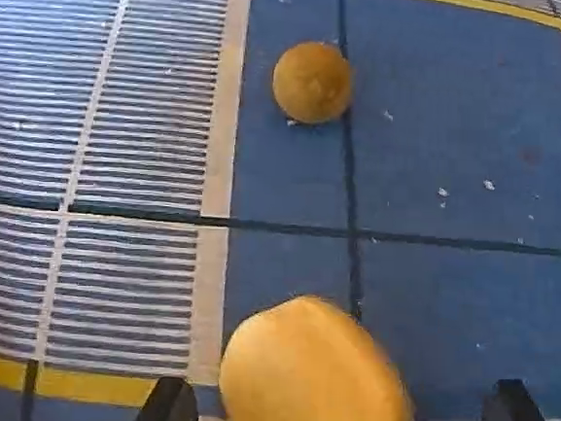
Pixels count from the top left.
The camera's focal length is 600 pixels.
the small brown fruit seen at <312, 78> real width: 0.023 metres
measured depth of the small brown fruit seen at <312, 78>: 0.164 metres
